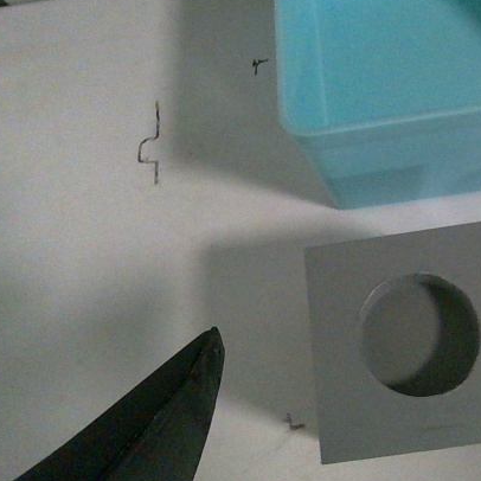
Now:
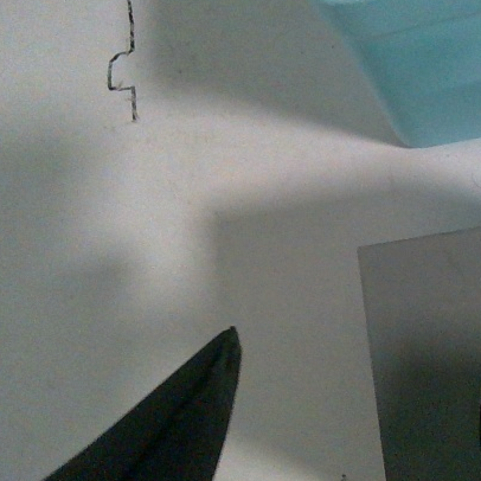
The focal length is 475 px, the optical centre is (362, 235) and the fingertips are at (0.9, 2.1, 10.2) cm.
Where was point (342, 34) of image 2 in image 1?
[304, 149]
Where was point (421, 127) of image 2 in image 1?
[347, 198]
